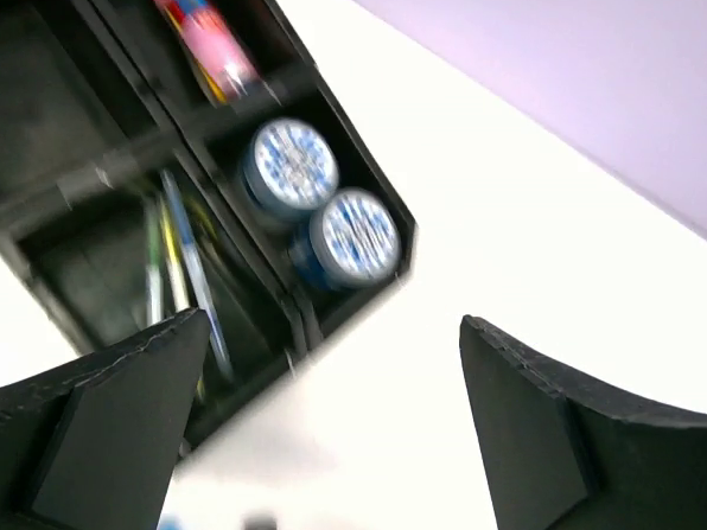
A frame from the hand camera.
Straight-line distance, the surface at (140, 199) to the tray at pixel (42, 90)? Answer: roughly 105 millimeters
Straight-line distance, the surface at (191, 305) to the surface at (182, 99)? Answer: roughly 168 millimeters
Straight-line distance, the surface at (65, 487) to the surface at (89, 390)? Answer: roughly 16 millimeters
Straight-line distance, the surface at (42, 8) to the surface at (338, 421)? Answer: roughly 387 millimeters
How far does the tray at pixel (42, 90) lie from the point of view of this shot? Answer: roughly 333 millimeters
